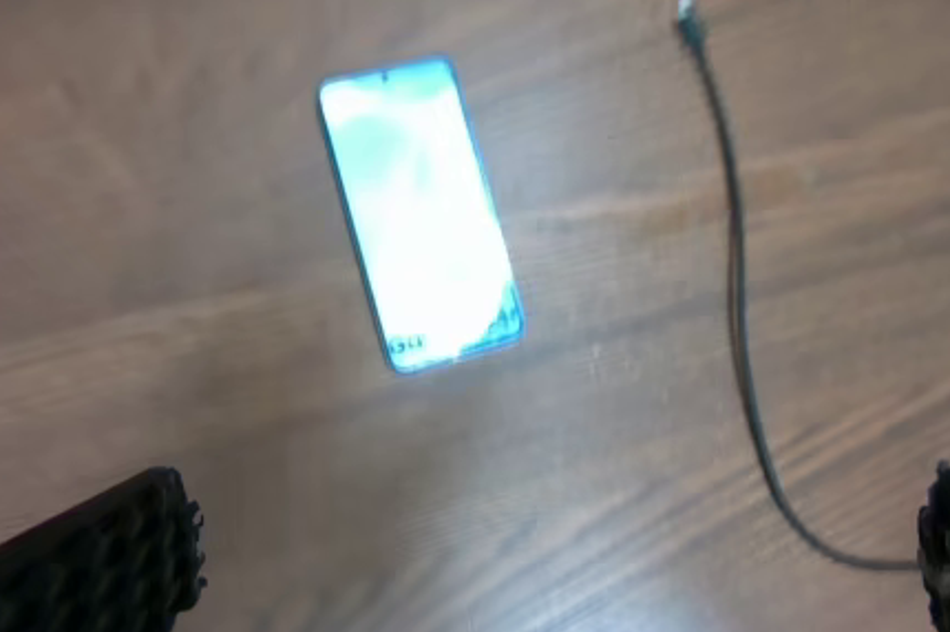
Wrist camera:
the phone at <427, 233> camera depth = 38 cm
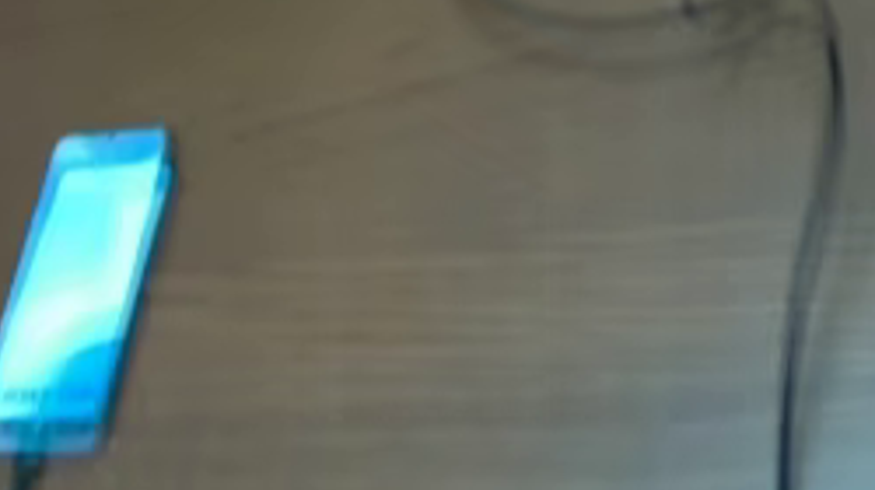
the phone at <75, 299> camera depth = 58 cm
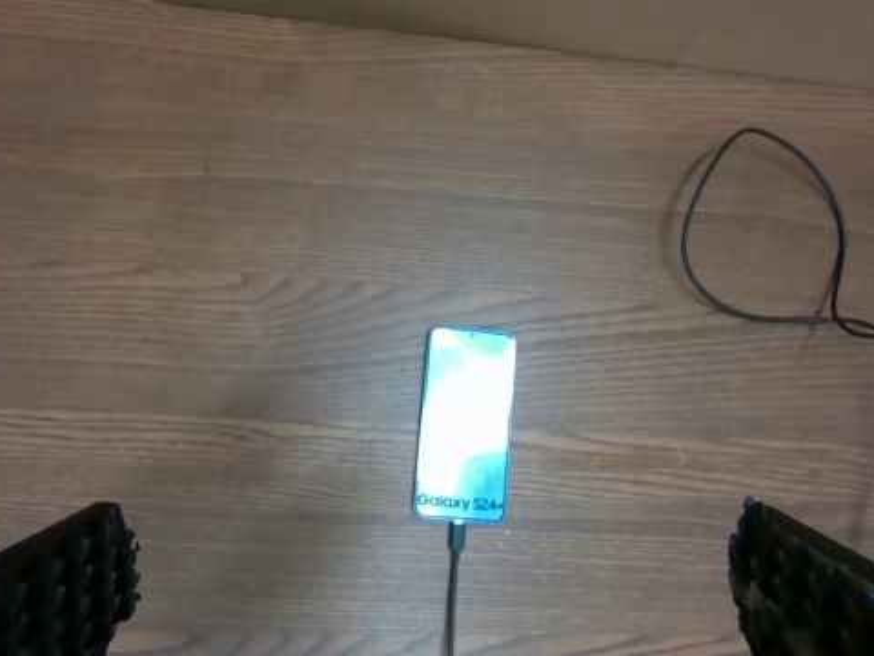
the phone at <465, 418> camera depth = 49 cm
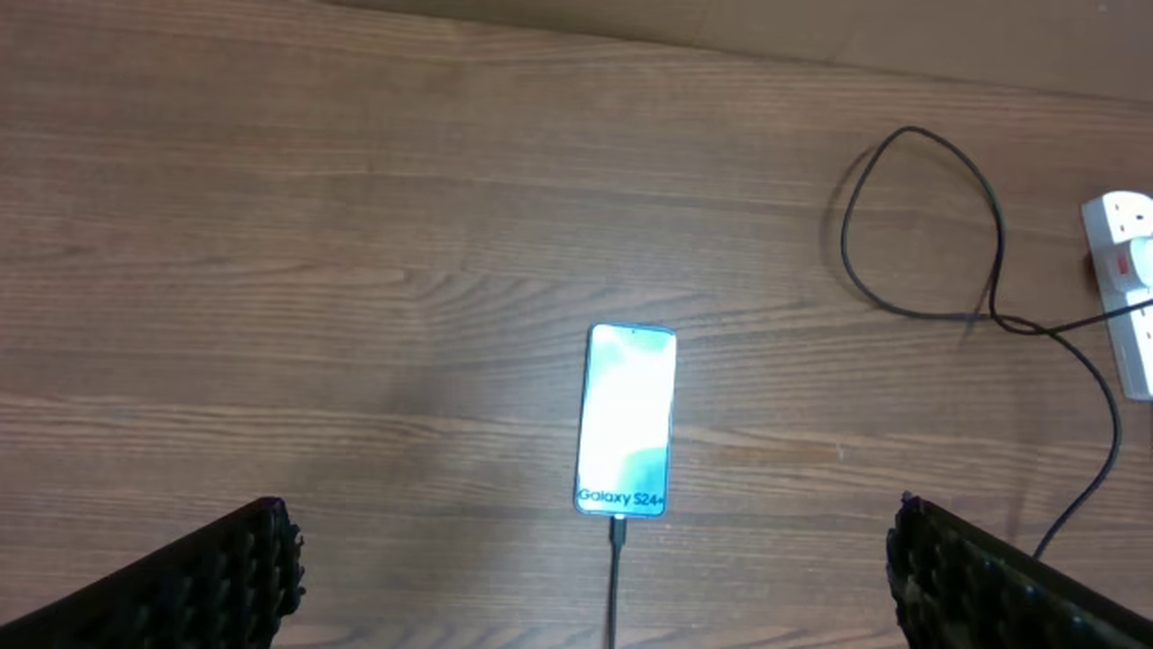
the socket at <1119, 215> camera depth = 58 cm
